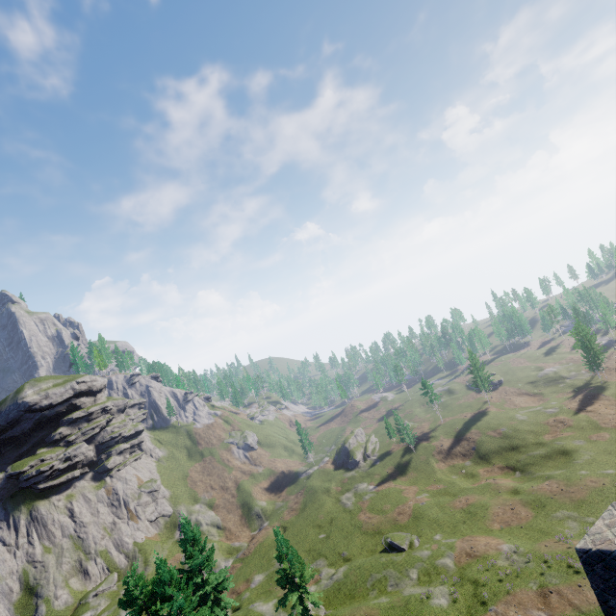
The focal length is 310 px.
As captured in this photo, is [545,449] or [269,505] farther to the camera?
[269,505]

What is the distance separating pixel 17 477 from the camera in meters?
58.6

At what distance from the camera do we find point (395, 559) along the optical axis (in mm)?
40156

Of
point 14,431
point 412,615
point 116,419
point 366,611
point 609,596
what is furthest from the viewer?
point 116,419

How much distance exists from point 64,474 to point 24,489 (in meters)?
6.16

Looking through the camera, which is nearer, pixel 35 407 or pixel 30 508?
pixel 30 508

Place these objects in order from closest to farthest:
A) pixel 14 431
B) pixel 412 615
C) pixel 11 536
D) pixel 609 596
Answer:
pixel 609 596, pixel 412 615, pixel 11 536, pixel 14 431

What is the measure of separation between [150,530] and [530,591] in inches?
2675

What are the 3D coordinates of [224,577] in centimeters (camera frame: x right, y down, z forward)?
(-915, 2967, 3384)

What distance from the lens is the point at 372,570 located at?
39906 mm

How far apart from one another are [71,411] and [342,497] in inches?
2459

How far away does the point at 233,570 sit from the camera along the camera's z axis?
54.8 meters

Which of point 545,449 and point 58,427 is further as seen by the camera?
point 58,427

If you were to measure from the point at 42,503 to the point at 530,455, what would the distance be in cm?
9217

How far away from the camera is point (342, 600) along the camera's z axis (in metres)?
37.5

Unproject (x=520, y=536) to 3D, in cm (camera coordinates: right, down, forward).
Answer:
(2608, 2809, 3784)

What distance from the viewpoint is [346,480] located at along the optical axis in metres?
70.6

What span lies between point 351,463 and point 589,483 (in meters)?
45.0

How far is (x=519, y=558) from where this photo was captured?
33125 millimetres

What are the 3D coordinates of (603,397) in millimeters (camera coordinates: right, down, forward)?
(60329, 18148, 62781)

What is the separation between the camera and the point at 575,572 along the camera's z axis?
28094mm

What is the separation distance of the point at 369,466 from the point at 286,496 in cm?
2168

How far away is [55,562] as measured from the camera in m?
54.2
